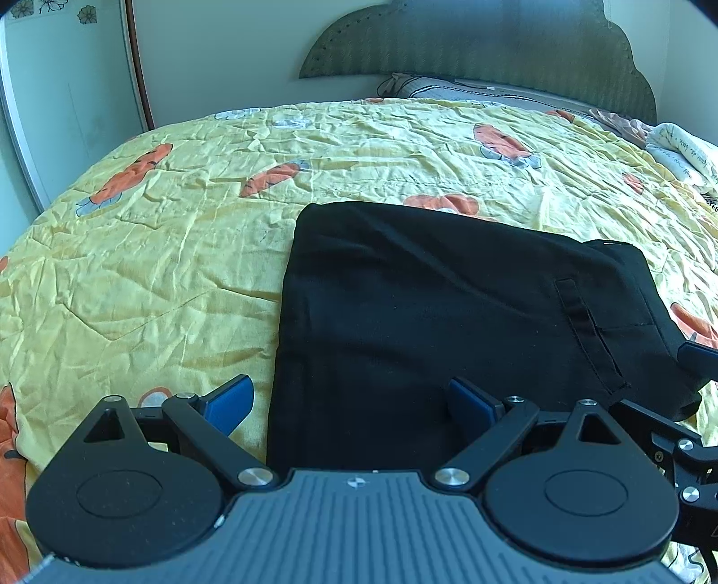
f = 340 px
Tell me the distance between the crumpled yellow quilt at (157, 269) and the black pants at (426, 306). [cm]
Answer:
20.9cm
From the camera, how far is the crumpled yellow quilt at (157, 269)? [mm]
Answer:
237mm
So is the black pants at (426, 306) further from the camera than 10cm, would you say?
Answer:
yes
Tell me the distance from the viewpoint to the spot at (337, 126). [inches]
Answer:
18.8in
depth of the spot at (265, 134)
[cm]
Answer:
46.4cm
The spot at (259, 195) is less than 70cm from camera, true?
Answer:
yes
